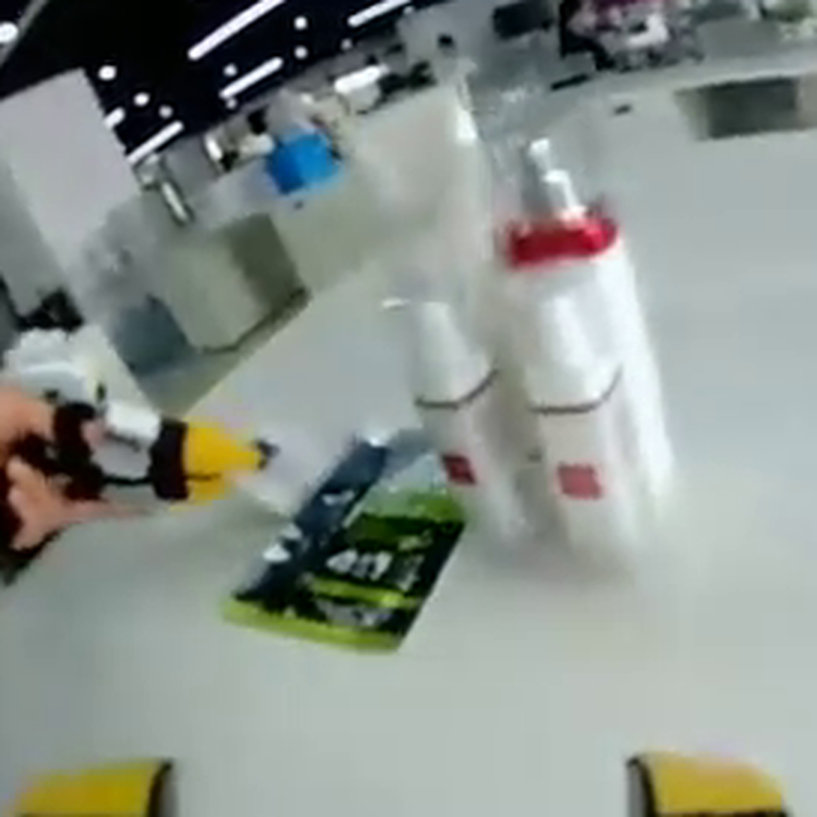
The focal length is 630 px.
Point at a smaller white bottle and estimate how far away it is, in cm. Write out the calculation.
Position in the image: (468, 411)
Opposite edges: (430, 434), (506, 399)
Size in pixels = √((506 - 430)² + (434 - 399)²) = 84 px
Physical size ≈ 3.2 cm
Distance = focal length × physical size / size in pixels = 630 × 3.2 / 84 = 24.0 cm
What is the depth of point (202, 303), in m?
3.394
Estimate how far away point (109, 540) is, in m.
0.467
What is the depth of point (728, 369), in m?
0.327
